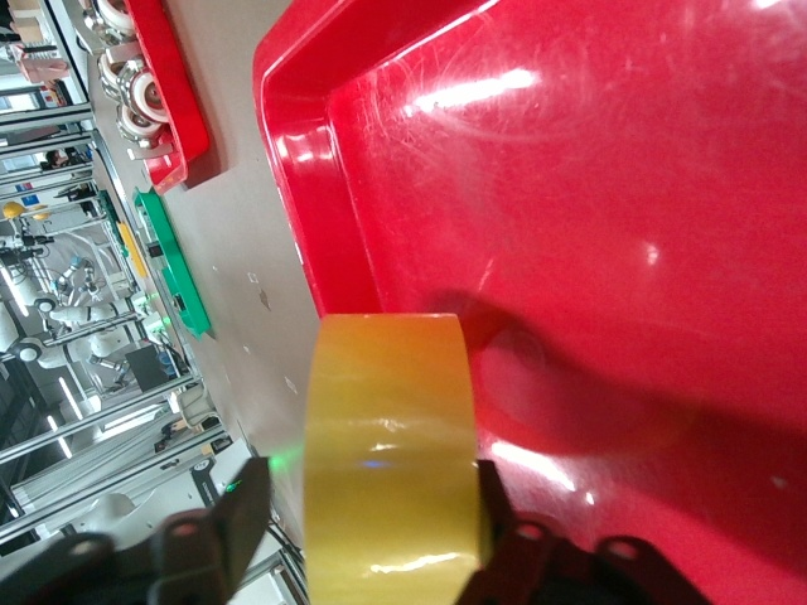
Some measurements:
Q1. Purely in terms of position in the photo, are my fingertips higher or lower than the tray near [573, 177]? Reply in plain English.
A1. The fingertips are lower in the photo.

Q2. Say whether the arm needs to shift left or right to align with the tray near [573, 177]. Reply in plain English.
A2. In the photo, the tray near [573, 177] is found to the right of the gripper.

